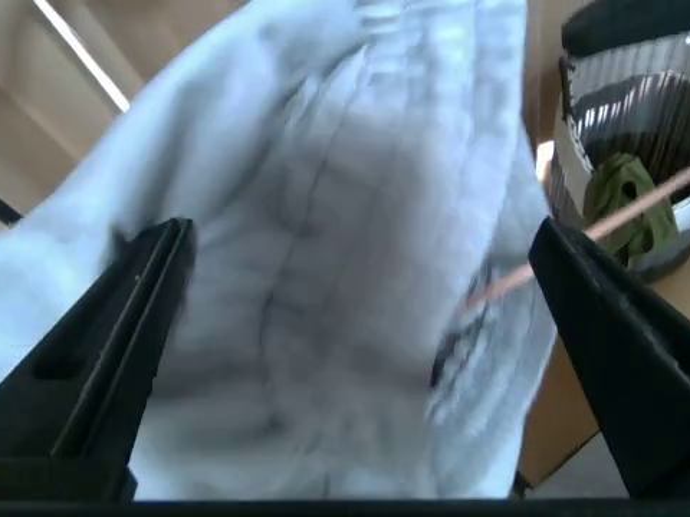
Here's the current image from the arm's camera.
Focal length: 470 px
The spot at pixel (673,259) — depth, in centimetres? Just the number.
104.4
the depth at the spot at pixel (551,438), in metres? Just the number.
1.016
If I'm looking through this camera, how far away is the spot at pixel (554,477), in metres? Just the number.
0.951
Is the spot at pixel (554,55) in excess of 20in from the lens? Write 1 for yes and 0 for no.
1
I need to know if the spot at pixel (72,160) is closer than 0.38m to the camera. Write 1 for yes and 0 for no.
0
